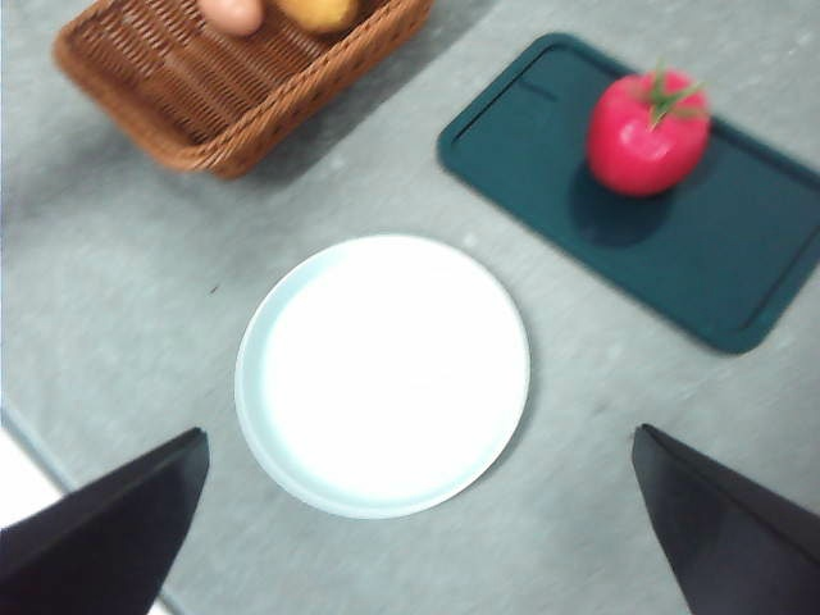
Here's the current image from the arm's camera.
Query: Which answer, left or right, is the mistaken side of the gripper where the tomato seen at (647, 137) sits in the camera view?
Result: Left.
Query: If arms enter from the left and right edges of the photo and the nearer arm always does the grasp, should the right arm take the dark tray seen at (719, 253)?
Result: Yes.
